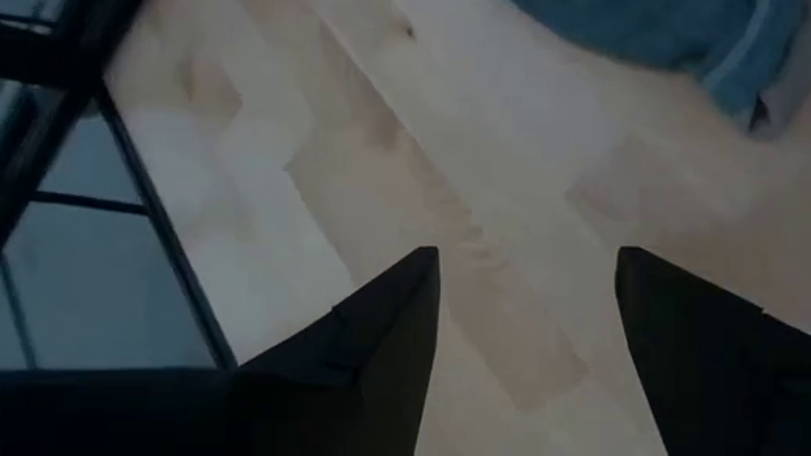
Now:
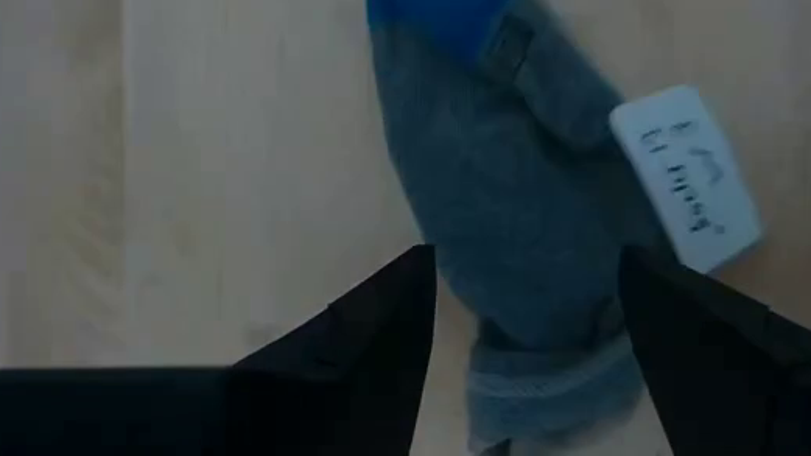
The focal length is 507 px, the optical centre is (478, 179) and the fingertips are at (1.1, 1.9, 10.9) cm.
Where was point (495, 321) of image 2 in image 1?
[688, 50]
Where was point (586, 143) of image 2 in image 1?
out of view
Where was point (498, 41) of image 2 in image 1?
out of view
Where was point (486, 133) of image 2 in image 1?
out of view
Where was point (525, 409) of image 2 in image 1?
[743, 67]
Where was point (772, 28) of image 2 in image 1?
out of view
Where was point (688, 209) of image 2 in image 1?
out of view
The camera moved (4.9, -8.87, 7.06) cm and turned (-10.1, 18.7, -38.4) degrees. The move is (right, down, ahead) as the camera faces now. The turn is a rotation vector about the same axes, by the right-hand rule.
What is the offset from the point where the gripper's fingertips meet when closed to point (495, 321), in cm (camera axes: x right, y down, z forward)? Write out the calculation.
Same point in image 1: (688, 50)
Lens distortion: small
With the camera's turn undone = (688, 50) rotated by (10.1, -18.7, 38.4) degrees = (586, 74)
Shift in y = 74 - 321 = -247 px
Pixels from centre = 74 - 179 = -105 px
Depth = (focal length · move down - pixels from centre · move ahead) / shift = (507 · (-8.87) - (-105) · 7.06) / (-247) = (-4497.09 - (-741.3)) / (-247) = -3755.79 / (-247) = 15.2 cm
Right of the camera = (x - centre x) · depth / focal length = (495 - 478) · 15.2 / 507 = 0.5 cm
Down from the camera = (y - centre y) · depth / focal length = (321 - 179) · 15.2 / 507 = 4.3 cm
From the fingertips = (right, down, depth) - fingertips = (0.5, 4.3, 15.2) - (1.1, 1.9, 10.9) = (-0.6, 2.4, 4.3) cm
Between the fingers? no
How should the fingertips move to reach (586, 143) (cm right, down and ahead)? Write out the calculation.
Same point in image 1: out of view, so can't triangulate
Estimated depth ≈ 14.9 cm
Right of the camera = (x - centre x) · depth / focal length = (586 - 478) · 14.9 / 507 = 3.2 cm
Down from the camera = (y - centre y) · depth / focal length = (143 - 179) · 14.9 / 507 = -1.1 cm
From the fingertips = (right, down, depth) - fingertips = (3.2, -1.1, 14.9) - (1.1, 1.9, 10.9) = (2.1, -3.0, 4.0) cm
Between the fingers? no
